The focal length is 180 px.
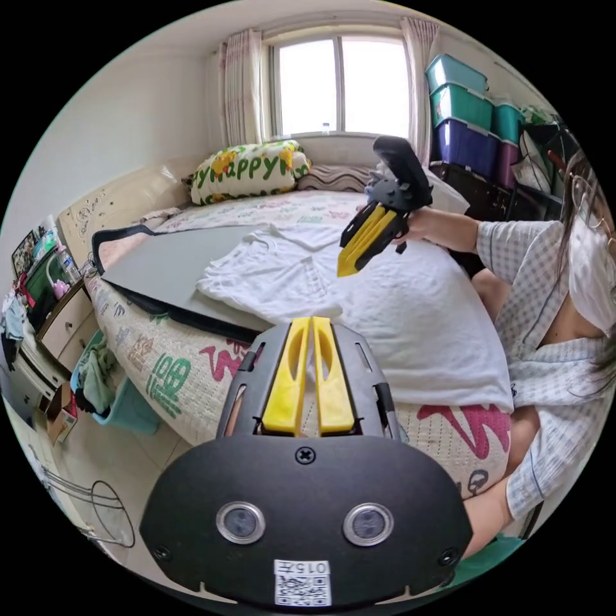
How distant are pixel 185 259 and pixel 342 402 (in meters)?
0.55

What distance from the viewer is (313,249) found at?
1.286ft

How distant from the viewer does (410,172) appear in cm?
15.5

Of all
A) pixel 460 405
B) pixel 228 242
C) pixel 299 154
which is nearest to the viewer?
pixel 460 405

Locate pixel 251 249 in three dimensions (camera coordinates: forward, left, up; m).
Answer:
(0.419, 0.144, 0.158)

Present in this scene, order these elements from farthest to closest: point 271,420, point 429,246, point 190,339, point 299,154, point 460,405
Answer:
point 299,154, point 429,246, point 190,339, point 460,405, point 271,420

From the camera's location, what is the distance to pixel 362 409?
0.06m

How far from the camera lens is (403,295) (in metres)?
0.27

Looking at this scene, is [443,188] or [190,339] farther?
[443,188]

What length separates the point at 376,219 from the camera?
19.2cm

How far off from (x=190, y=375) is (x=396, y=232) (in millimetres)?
314

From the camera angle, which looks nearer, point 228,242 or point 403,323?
point 403,323

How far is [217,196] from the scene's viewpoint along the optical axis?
3.722 ft

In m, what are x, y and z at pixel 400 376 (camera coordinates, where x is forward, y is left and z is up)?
(0.178, -0.100, -0.070)

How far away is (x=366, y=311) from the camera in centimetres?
25.0

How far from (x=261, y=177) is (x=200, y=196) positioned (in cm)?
53.7

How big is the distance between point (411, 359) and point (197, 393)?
263 millimetres

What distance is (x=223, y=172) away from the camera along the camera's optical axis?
1.02m

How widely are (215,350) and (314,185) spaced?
140.4 cm

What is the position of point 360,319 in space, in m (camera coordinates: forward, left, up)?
(0.239, -0.069, -0.009)

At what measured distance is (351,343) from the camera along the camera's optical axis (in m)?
0.10

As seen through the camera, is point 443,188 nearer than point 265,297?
No

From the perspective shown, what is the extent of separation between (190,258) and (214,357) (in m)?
0.36
